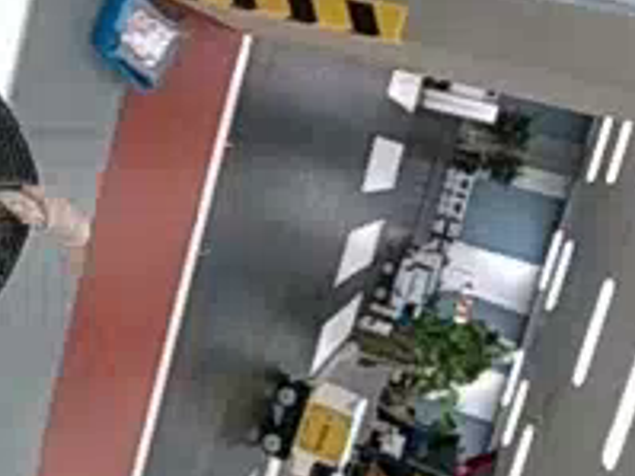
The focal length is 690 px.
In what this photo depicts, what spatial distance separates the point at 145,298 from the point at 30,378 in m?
0.750

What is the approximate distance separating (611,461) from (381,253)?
380.8 cm

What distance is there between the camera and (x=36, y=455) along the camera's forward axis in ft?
7.805

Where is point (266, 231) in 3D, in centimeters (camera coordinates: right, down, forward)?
(-31.5, -4.3, 414.2)

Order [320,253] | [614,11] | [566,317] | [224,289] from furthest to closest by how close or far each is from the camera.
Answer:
[566,317], [320,253], [224,289], [614,11]

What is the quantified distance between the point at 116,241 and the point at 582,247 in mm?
9637

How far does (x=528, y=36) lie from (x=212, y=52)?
4.462 ft

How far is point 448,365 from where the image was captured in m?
9.147

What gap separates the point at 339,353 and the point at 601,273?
11.216ft

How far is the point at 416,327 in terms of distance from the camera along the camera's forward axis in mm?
9563

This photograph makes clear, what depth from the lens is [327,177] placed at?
17.016ft

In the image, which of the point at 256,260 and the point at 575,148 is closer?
the point at 256,260

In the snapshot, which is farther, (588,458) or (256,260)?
(588,458)

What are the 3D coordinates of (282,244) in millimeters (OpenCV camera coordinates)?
(-243, 36, 4594)

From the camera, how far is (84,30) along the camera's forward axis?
6.118 feet

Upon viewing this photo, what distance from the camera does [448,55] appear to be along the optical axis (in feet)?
6.522

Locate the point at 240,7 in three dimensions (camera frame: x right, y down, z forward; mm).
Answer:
(-233, -695, 2036)

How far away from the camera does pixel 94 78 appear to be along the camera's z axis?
6.523 ft

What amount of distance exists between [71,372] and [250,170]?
150.9 cm

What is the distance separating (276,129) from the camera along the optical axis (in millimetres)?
3765

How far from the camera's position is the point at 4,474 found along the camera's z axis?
217.9 cm

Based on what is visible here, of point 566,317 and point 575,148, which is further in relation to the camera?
point 575,148

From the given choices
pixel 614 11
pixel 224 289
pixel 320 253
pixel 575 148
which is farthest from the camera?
pixel 575 148
